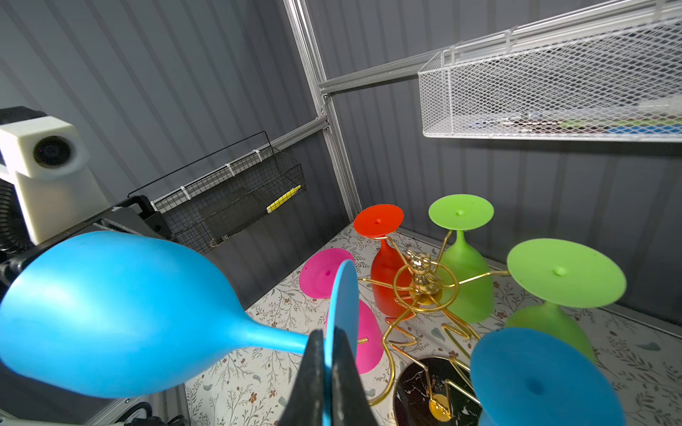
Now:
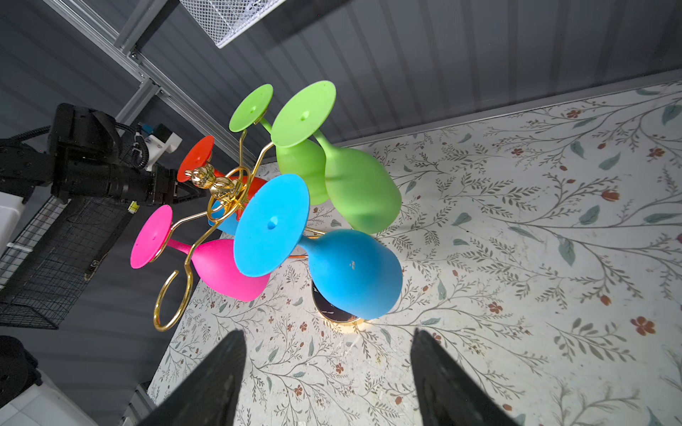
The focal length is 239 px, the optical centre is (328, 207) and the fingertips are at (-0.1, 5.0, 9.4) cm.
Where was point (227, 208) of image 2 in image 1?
[416, 297]
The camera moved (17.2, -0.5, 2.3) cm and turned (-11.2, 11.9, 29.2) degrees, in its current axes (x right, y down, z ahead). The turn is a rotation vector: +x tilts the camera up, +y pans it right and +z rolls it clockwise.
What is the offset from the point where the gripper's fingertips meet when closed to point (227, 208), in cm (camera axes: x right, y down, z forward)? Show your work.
In image 1: (416, 297)
Lens distortion: small
Corrected for the turn = (416, 297) rotated by (11.2, -11.9, -29.2) degrees = (381, 208)
Parallax in x = 381 − 227 = 154 px
Pixels from centre = 381 − 328 = 53 px
Depth = (focal length × move right − pixels from centre × move ahead) ÷ parallax = (239 × 17.2 − 53 × 2.3) ÷ 154 = (4110.8 − 121.9) ÷ 154 = 3988.9 ÷ 154 = 25.9 cm
Right of the camera = (x − centre x) × depth ÷ focal length = (227 − 328) × 25.9 ÷ 239 = -10.9 cm
Down from the camera = (y − centre y) × depth ÷ focal length = (208 − 207) × 25.9 ÷ 239 = 0.1 cm
From the fingertips = (right, down, depth) − fingertips = (-10.9, 0.1, 25.9) − (-0.1, 5.0, 9.4) = (-10.8, -4.9, 16.5) cm
Between the fingers? no
